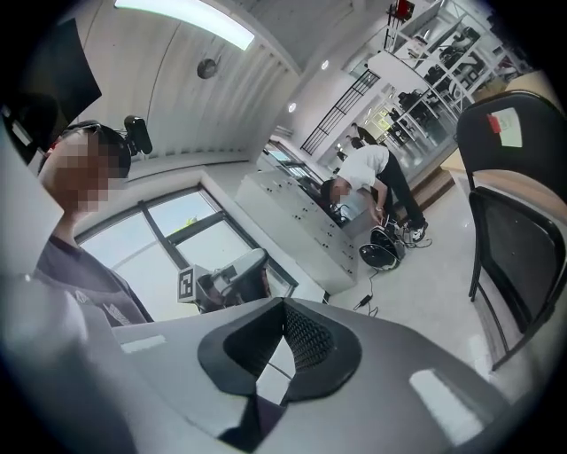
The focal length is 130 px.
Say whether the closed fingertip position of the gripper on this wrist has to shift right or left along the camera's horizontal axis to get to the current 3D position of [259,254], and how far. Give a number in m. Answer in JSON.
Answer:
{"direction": "left", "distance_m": 0.035}

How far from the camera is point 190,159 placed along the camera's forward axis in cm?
155.5

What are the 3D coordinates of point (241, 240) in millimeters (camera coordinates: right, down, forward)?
(-583, 142, 1804)

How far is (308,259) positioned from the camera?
5.198 ft

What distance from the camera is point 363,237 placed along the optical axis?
215.7 centimetres

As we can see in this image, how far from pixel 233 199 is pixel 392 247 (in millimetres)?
1975

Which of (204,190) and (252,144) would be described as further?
(252,144)

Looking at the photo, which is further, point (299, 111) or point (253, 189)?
point (299, 111)

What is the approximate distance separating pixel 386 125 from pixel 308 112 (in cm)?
395.0

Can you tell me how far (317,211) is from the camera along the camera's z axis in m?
1.969

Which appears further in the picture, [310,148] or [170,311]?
[310,148]

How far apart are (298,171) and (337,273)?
463.5cm

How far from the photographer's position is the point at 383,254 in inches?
43.62

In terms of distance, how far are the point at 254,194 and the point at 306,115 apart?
7319 millimetres

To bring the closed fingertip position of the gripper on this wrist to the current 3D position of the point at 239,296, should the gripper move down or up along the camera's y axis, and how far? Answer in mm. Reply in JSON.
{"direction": "down", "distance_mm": 64}

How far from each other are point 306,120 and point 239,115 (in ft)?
20.460

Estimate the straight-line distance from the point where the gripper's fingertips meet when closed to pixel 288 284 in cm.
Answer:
192.5

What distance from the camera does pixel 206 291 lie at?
19.7cm

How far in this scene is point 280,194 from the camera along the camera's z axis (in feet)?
5.290

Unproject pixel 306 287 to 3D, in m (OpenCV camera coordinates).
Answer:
(0.289, 0.736, 1.635)

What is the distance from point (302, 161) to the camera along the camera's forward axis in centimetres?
635.1

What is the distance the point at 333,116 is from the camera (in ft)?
17.868

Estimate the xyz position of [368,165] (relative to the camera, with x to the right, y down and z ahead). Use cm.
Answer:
(80.1, -61.2, 106.2)

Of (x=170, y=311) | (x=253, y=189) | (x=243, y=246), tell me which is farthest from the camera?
(x=243, y=246)

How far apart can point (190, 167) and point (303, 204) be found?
1725 mm

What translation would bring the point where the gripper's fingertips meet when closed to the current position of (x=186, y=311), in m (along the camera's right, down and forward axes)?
(-0.896, 0.702, 0.866)

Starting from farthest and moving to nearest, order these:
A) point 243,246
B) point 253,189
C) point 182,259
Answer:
point 243,246, point 253,189, point 182,259
